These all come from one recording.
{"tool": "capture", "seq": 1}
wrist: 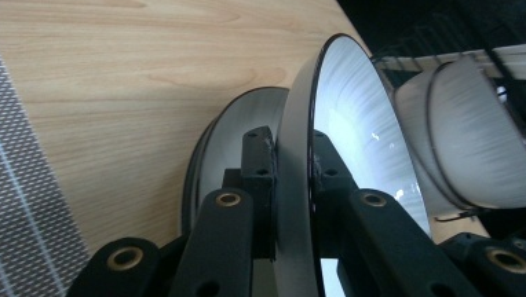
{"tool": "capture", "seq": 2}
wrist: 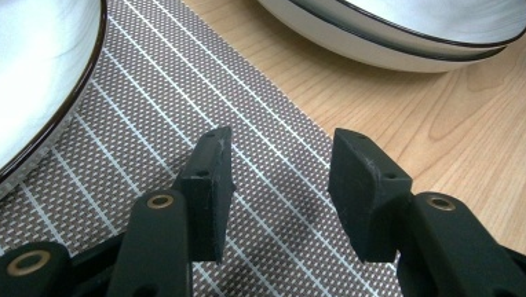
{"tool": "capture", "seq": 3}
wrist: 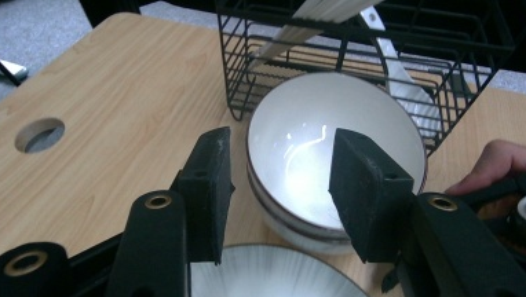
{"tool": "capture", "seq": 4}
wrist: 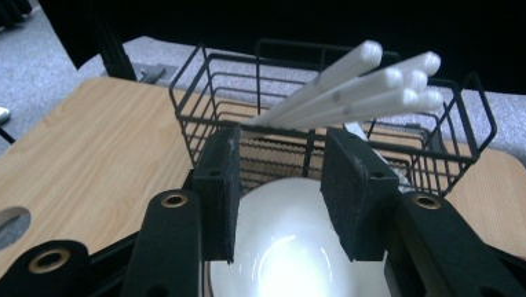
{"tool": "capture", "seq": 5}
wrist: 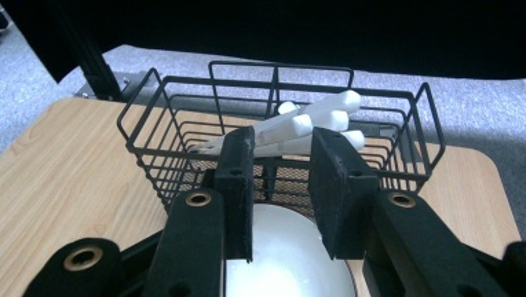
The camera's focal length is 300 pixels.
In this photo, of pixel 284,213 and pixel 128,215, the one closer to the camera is pixel 284,213.
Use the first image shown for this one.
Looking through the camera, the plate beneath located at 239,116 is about 142 mm away.
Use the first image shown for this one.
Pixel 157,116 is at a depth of 166 mm.
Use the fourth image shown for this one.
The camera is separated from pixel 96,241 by 287 mm.
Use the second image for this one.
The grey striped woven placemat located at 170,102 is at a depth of 121 mm.
